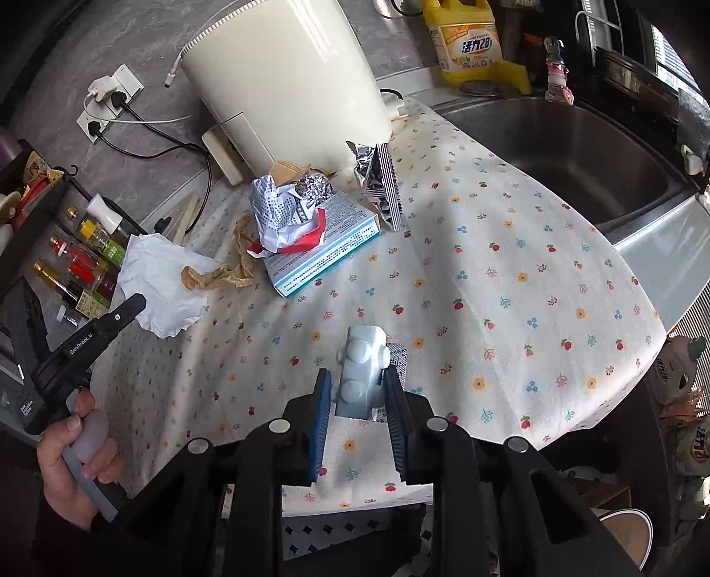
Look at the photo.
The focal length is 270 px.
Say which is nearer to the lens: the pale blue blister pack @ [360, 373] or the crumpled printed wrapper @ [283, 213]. pale blue blister pack
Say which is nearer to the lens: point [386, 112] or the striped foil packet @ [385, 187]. striped foil packet @ [385, 187]
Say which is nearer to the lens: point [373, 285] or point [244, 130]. point [373, 285]
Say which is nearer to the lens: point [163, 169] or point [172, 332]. point [172, 332]
